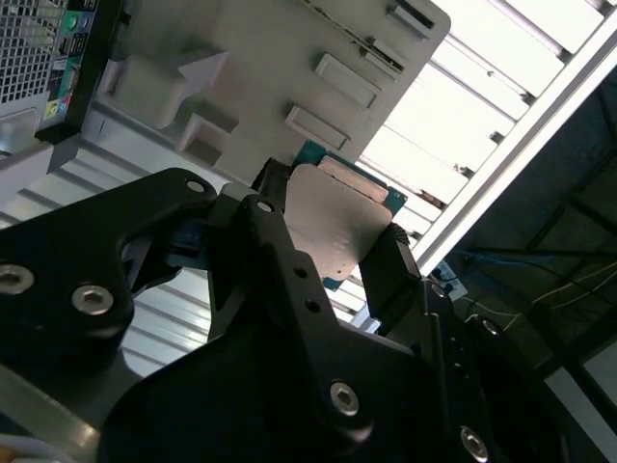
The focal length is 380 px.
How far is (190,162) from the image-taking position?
0.36m

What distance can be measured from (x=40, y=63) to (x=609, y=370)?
1473mm

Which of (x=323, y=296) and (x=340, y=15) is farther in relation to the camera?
(x=340, y=15)

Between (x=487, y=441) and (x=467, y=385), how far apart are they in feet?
0.04

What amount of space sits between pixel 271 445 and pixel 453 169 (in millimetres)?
345

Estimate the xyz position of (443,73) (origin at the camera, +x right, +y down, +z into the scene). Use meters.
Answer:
(0.115, -0.130, 0.320)

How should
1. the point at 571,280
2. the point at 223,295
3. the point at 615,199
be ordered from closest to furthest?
the point at 223,295
the point at 615,199
the point at 571,280

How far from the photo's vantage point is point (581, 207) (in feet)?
4.04

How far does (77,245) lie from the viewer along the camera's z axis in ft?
0.23

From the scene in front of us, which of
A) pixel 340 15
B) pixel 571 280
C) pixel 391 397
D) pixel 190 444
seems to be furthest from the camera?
pixel 571 280

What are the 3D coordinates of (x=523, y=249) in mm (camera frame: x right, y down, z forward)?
(753, 72, 1316)

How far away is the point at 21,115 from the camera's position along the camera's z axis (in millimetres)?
265

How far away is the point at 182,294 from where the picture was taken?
435 mm

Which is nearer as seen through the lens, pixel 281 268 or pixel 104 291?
pixel 104 291

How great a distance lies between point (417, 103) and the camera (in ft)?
1.08

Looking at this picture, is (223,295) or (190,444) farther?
(223,295)

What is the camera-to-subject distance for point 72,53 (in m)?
0.29

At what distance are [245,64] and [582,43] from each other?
0.28m

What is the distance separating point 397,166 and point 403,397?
0.30 meters

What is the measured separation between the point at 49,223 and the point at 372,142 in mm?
305

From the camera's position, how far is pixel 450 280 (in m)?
1.38

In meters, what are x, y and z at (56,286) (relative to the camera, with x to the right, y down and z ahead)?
(-0.041, 0.009, 0.061)

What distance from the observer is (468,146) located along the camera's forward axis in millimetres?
349
